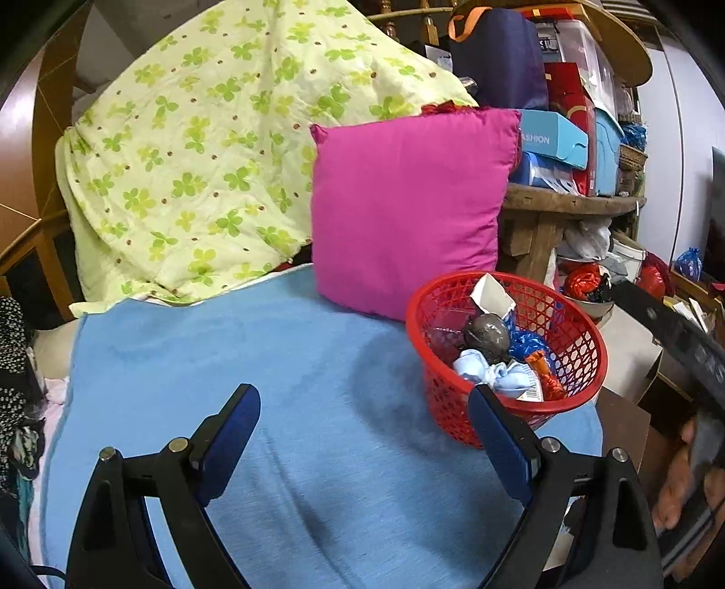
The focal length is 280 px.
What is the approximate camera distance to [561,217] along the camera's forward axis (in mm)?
542

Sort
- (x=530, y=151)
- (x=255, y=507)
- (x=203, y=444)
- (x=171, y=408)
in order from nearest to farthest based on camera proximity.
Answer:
1. (x=203, y=444)
2. (x=255, y=507)
3. (x=171, y=408)
4. (x=530, y=151)

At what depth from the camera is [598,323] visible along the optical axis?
1.052m

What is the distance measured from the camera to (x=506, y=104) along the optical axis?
0.478 meters

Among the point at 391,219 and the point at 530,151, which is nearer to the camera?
the point at 391,219

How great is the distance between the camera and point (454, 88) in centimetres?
50.1

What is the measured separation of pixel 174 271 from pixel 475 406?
35.51 inches

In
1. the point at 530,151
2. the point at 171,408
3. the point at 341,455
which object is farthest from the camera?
the point at 530,151

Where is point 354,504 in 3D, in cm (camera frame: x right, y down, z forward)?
(-0.8, 20.2, 23.9)

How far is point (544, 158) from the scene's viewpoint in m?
0.474

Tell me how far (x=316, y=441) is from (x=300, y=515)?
0.326ft

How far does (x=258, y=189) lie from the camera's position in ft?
2.829

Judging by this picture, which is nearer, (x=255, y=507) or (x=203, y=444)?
(x=203, y=444)

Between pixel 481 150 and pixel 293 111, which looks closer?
pixel 481 150

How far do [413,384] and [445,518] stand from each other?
0.655ft

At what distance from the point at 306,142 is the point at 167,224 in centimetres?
54.4

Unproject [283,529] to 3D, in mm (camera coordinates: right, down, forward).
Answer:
(-80, 224, 212)

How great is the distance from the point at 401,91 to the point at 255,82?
62.7cm

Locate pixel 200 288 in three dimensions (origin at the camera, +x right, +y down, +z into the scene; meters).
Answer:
(-0.491, -0.068, 0.750)

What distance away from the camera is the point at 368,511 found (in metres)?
0.231

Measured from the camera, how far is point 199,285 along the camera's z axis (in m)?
0.755

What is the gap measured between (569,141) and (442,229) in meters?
0.460

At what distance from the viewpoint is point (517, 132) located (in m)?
0.293

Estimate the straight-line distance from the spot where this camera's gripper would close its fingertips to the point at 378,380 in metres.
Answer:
0.274

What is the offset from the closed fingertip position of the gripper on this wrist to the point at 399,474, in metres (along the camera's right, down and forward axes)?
(0.042, 0.145, 0.137)

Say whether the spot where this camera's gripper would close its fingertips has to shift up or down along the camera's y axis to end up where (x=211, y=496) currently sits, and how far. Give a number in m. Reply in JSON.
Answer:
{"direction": "down", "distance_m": 0.021}

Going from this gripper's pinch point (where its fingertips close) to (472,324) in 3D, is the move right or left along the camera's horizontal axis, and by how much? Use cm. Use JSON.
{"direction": "right", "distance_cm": 11.2}
